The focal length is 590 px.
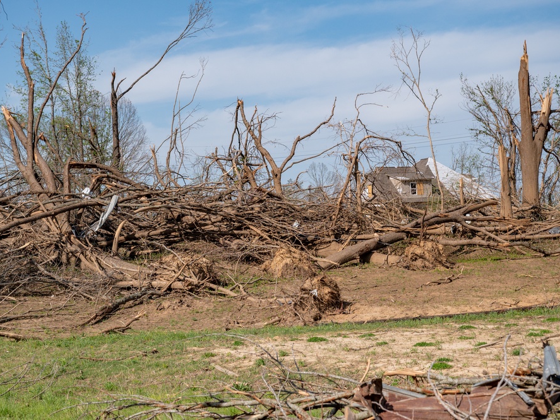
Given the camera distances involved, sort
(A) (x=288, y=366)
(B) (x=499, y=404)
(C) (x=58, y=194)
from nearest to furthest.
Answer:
(B) (x=499, y=404) → (A) (x=288, y=366) → (C) (x=58, y=194)

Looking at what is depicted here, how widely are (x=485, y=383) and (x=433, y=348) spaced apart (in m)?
3.97

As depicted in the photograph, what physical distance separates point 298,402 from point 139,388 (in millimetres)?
3152

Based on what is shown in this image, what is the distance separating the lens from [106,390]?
18.7 ft

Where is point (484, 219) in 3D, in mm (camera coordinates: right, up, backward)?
(4841, -225, -13993)

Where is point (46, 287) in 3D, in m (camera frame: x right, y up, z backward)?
(-4.60, -1.53, -11.46)

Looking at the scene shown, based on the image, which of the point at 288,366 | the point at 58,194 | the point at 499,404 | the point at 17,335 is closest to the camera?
the point at 499,404

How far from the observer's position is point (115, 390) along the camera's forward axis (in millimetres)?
5675

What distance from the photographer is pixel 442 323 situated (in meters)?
8.30

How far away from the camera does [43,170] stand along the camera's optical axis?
525 inches

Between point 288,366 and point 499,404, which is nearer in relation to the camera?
point 499,404

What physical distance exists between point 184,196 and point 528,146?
10721 millimetres

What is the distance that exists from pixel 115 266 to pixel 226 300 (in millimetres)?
2593

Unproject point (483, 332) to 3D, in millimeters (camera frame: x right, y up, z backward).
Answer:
(2522, -1515, -7311)

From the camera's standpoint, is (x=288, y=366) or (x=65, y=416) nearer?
(x=65, y=416)

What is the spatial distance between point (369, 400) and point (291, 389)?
1305 millimetres

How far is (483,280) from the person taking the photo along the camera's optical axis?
11726mm

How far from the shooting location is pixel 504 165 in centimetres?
1467

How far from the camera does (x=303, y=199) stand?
48.4ft

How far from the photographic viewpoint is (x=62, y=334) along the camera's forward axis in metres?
9.09

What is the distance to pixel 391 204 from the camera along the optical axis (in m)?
16.0

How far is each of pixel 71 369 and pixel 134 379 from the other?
1.05 metres

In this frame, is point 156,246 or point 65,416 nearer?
point 65,416
